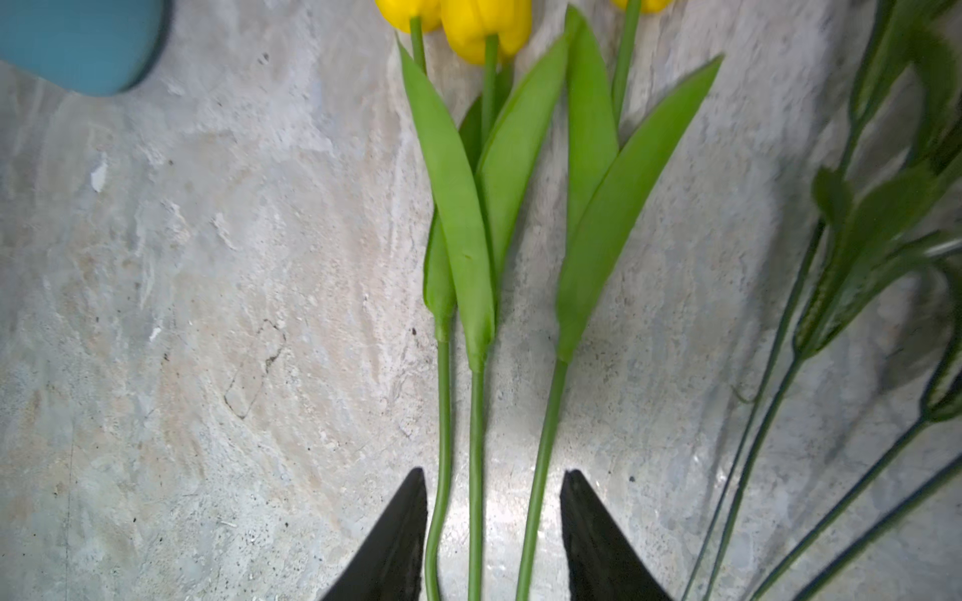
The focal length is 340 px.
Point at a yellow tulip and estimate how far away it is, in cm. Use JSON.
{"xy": [472, 19], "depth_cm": 13.0}
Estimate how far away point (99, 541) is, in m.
0.223
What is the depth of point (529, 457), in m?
0.143
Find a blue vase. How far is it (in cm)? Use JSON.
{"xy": [95, 55], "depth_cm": 19.5}
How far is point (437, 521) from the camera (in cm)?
15.2
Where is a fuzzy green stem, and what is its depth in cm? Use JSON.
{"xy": [552, 411], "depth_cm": 14.0}
